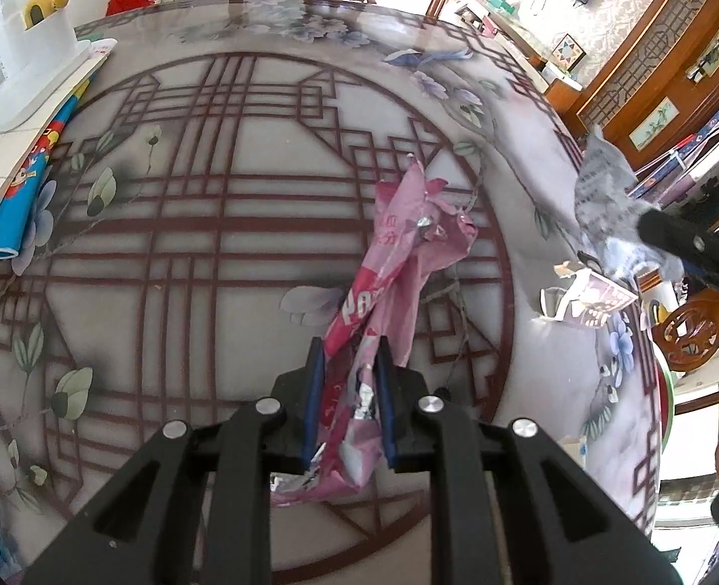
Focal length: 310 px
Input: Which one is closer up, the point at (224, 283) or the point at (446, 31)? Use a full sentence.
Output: In this photo, of the point at (224, 283) and the point at (446, 31), the one closer to the camera is the point at (224, 283).
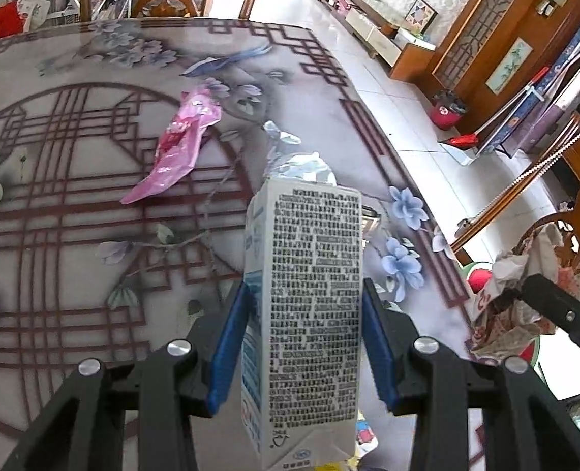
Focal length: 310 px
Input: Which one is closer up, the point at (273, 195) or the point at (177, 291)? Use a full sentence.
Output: In this photo, of the point at (273, 195) and the point at (177, 291), the one closer to the camera is the point at (273, 195).
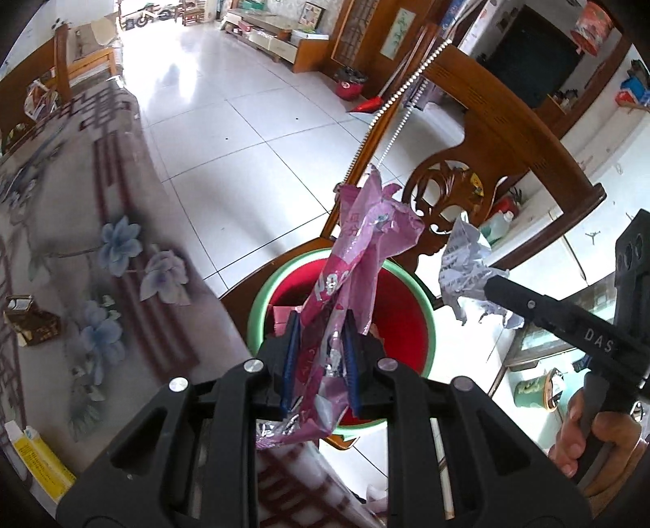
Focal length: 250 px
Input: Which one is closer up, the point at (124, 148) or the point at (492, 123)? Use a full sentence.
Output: In this photo, of the point at (124, 148) and the point at (492, 123), the one closer to the camera is the point at (124, 148).
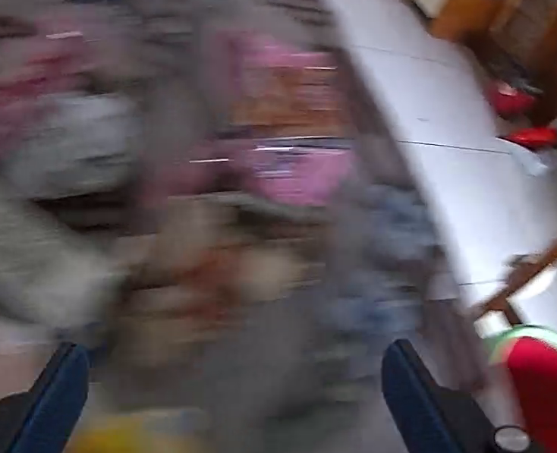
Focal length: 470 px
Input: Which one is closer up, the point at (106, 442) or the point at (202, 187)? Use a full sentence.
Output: In this photo, of the point at (106, 442) and the point at (202, 187), the one closer to the camera is the point at (106, 442).
